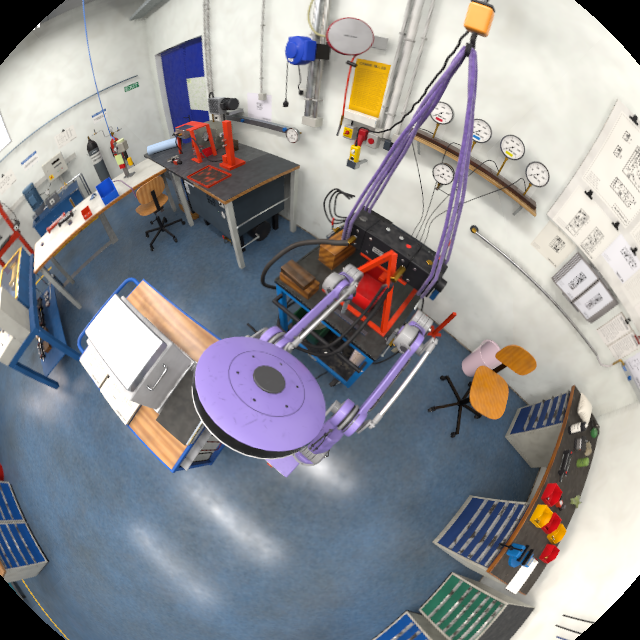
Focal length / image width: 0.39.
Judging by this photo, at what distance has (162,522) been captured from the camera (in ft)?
4.274

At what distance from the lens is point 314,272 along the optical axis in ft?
4.932

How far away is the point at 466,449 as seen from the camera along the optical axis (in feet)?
6.113

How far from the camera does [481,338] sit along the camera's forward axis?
2.144 m

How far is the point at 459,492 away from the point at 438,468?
1.249ft

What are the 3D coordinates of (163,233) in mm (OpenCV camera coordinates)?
(-2176, -1203, 2803)

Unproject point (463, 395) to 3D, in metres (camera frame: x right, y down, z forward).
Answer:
(1.456, 0.766, 2.129)

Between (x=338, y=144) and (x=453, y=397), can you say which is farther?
(x=453, y=397)

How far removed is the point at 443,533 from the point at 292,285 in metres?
2.468

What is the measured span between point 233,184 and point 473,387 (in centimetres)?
264.6

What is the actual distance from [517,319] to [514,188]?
117.4cm

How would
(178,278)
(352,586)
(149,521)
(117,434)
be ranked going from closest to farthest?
(352,586) < (149,521) < (117,434) < (178,278)

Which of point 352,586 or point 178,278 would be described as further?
point 178,278

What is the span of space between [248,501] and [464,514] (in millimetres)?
1892

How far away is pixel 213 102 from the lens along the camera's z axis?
1.800 m

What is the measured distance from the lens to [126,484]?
139.4cm

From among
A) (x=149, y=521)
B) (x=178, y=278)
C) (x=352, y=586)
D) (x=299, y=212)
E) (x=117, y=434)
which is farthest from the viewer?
(x=299, y=212)

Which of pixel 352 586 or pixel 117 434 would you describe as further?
pixel 117 434

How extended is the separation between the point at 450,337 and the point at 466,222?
1.328 meters

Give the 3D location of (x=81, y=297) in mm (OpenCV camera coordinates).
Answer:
(-3228, -305, 2212)

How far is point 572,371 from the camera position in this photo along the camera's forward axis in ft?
4.677

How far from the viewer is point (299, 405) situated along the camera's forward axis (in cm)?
39.5

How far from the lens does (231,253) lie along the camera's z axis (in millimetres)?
2696
